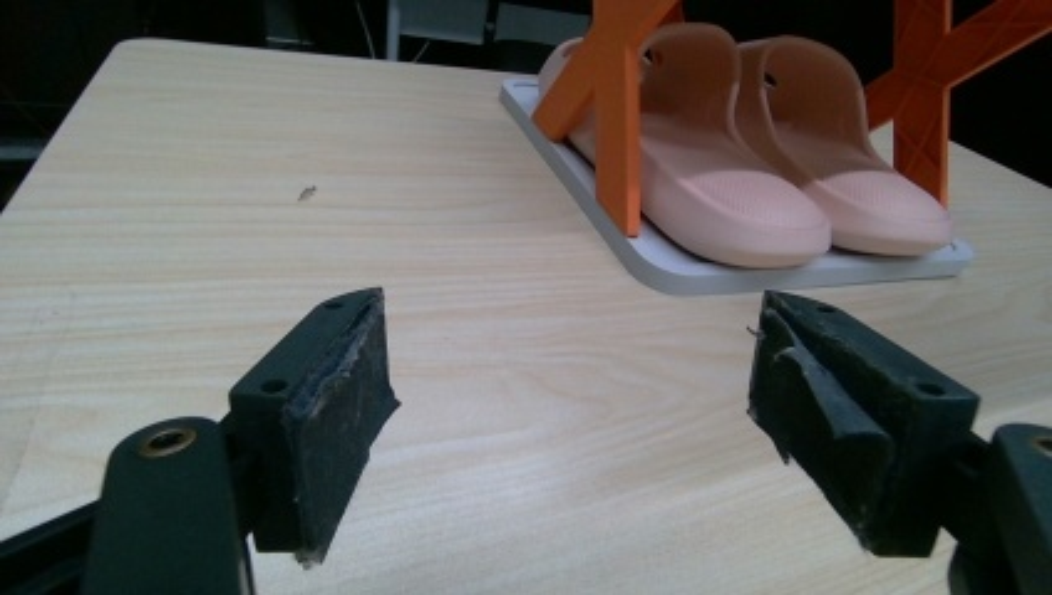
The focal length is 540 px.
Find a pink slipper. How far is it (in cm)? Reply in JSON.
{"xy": [802, 100], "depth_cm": 34.9}
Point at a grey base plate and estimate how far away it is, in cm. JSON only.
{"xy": [658, 264], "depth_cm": 25.2}
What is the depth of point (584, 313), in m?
0.230
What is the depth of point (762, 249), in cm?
24.9
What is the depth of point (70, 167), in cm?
24.2
